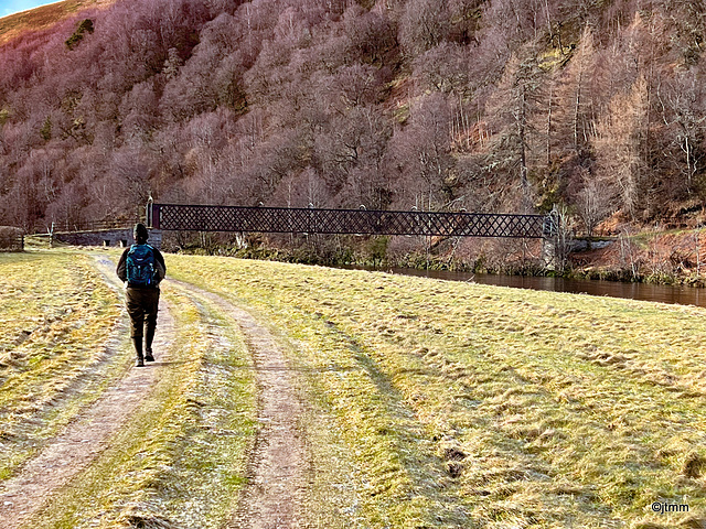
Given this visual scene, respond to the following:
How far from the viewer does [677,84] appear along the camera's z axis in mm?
48719

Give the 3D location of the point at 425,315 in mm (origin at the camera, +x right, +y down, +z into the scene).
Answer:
(1990, 1413, 14367)

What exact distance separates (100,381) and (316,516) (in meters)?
4.79

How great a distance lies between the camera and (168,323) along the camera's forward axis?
12.2 metres

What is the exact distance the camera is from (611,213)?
160 ft

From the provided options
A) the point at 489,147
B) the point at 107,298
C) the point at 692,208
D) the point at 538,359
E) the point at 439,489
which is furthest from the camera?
the point at 489,147

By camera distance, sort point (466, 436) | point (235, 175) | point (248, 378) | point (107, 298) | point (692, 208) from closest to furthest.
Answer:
1. point (466, 436)
2. point (248, 378)
3. point (107, 298)
4. point (692, 208)
5. point (235, 175)

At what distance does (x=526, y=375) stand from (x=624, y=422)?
7.06ft

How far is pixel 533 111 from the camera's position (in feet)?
183

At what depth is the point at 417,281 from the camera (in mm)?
23141

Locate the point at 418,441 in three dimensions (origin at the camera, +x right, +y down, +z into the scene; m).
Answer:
(0.76, 2.05, 6.04)

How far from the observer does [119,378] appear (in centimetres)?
776

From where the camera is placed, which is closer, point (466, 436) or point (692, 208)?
point (466, 436)

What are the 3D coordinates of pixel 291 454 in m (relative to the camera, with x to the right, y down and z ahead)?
(-0.63, 1.94, 5.32)

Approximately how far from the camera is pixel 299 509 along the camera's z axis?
4.25 meters

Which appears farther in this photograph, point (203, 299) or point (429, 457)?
point (203, 299)

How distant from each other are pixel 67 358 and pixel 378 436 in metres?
5.69

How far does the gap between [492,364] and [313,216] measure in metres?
48.2

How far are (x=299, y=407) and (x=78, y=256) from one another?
30968 mm

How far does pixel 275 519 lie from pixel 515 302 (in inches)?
556

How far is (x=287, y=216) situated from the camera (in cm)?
5506

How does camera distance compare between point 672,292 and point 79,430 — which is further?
point 672,292

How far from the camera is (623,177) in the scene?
48.0m
